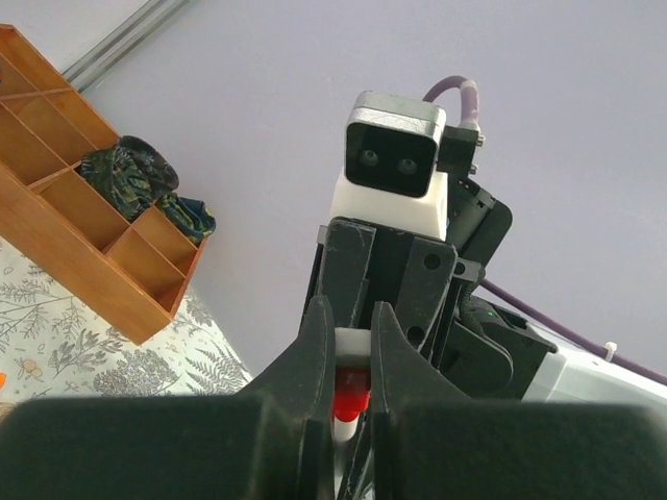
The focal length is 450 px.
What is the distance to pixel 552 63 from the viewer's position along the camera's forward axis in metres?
0.620

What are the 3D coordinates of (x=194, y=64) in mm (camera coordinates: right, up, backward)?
(-220, 297, -731)

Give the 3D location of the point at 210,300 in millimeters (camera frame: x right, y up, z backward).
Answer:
(-194, -80, -724)

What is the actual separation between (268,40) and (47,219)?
44.8 cm

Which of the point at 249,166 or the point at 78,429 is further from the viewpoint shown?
the point at 249,166

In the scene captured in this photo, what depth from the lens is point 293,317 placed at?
702 mm

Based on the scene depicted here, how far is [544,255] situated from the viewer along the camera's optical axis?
626mm

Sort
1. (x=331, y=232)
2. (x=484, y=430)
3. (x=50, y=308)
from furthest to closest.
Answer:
(x=50, y=308) > (x=331, y=232) > (x=484, y=430)

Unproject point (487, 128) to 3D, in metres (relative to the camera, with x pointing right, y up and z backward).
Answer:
(0.226, 0.178, -0.642)

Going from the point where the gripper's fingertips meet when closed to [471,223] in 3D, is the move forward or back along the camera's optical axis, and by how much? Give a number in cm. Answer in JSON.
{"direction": "forward", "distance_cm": 12.9}

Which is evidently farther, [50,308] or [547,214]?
[547,214]

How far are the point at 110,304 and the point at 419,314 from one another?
363mm

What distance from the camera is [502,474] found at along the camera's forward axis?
0.098 ft

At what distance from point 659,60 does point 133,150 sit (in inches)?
28.49

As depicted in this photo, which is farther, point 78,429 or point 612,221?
point 612,221

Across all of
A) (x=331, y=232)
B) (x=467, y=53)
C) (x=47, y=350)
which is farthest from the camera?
(x=467, y=53)

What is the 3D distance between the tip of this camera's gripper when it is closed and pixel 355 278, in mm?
50

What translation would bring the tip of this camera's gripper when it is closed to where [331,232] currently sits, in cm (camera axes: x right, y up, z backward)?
(-0.9, 2.8, -5.4)

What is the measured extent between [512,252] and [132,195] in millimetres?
505

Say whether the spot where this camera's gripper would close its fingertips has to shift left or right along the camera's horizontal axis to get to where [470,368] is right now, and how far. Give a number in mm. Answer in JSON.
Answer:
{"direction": "right", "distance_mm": 77}

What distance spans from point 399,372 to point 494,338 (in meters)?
0.217

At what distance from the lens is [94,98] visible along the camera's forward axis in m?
0.765

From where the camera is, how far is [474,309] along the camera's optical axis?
1.005 ft

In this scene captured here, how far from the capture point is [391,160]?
0.668ft

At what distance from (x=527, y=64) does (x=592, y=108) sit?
11.2 cm

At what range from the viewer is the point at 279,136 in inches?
27.79

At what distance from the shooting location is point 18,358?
0.351m
